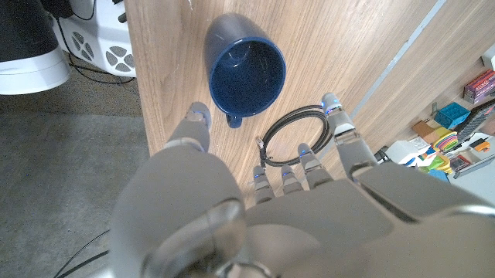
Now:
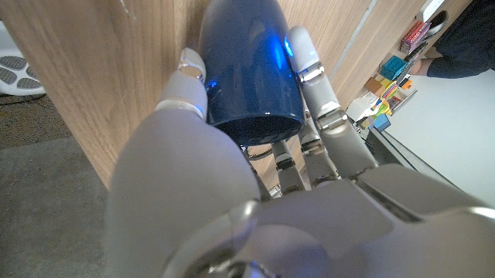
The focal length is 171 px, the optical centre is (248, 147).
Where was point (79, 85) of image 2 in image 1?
[151, 52]
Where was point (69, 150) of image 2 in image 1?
[132, 127]
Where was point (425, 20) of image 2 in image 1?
[494, 69]
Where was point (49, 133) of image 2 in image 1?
[122, 111]
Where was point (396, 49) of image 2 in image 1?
[457, 95]
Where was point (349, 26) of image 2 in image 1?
[384, 54]
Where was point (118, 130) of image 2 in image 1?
[166, 94]
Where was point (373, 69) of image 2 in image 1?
[420, 109]
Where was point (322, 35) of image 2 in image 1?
[353, 57]
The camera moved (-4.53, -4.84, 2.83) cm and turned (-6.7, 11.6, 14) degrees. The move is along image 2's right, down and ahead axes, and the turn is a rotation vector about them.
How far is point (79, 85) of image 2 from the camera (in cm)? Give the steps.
Match in image 1: (151, 52)
Lens distortion: small, but non-square pixels can throw off triangulation
Estimated depth: about 15.1 cm
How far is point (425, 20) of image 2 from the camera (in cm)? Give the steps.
Match in image 1: (494, 69)
Lens distortion: small, but non-square pixels can throw off triangulation
Estimated depth: about 54.0 cm
